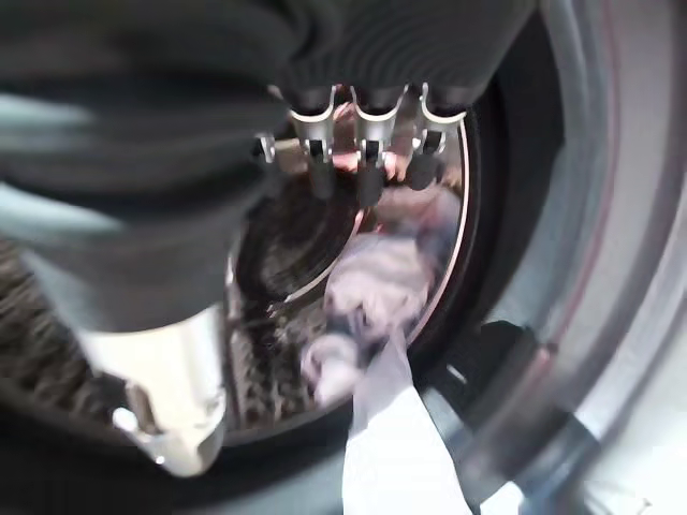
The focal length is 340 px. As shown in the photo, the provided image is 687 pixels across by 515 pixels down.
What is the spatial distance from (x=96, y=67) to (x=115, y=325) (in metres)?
0.04

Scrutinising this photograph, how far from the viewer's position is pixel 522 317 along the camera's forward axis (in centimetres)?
22.9

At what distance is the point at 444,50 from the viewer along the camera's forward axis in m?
0.07

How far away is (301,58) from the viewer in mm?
61

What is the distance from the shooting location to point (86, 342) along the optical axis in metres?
0.07

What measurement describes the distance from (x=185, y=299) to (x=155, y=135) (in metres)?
0.03

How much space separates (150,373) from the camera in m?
0.07

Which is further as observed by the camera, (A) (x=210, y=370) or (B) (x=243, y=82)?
(A) (x=210, y=370)

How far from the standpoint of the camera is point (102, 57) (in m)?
0.04

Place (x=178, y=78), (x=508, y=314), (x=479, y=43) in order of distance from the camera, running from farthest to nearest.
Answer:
(x=508, y=314) > (x=479, y=43) > (x=178, y=78)

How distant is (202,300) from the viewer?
70mm

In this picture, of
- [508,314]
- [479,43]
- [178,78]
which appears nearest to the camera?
[178,78]

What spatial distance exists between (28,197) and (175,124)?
2.5cm

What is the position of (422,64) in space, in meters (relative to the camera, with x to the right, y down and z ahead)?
(0.019, -0.042, 0.069)

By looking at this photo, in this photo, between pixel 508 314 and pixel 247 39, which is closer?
pixel 247 39

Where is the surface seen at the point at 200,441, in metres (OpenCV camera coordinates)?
(-0.032, 0.043, 0.086)

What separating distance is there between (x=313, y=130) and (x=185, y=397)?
0.10 m

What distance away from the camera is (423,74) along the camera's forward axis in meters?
0.07

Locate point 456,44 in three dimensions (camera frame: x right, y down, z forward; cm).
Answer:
(2.5, -4.4, 6.5)

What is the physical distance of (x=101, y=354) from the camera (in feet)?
0.22

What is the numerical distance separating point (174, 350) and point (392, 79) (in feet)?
0.24

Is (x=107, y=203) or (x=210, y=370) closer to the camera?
(x=107, y=203)

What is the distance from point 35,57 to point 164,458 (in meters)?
0.09
